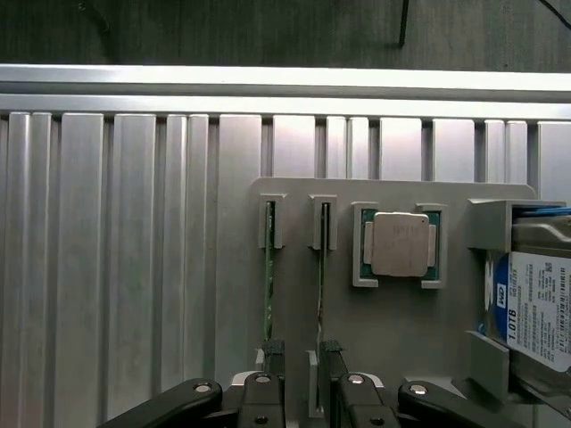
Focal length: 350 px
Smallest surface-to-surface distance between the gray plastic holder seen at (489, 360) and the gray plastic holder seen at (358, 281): 2.9 inches
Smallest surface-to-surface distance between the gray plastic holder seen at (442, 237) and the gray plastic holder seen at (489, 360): 1.6 inches
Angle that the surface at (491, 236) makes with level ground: 89 degrees
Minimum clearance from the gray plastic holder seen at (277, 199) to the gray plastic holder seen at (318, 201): 0.7 inches
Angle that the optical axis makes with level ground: 88 degrees
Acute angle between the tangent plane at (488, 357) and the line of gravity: 2 degrees
